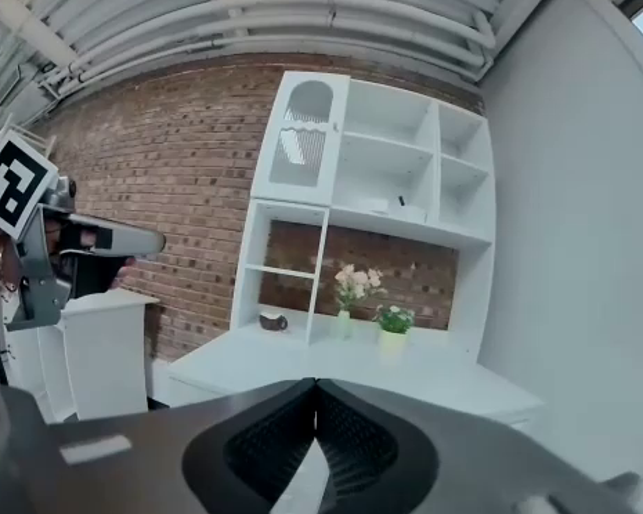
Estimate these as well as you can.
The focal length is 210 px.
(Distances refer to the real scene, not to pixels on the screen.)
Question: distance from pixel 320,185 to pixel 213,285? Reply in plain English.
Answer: distance from pixel 320,185 to pixel 213,285 is roughly 747 mm

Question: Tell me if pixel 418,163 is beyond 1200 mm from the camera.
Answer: No.

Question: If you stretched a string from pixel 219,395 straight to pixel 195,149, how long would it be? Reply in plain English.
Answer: The distance from pixel 219,395 to pixel 195,149 is 1314 mm.

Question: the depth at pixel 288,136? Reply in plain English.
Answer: The distance from the camera to pixel 288,136 is 762 mm.

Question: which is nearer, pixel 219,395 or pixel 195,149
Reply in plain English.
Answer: Between pixel 219,395 and pixel 195,149, the one more in the foreground is pixel 219,395.

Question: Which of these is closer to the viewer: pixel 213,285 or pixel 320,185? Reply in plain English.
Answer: Out of pixel 213,285 and pixel 320,185, closest to the camera is pixel 320,185.

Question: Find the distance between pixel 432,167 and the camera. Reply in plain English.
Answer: Judging by eye, pixel 432,167 is 775 mm from the camera.

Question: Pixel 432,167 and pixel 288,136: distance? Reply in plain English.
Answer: Pixel 432,167 and pixel 288,136 are 586 mm apart.

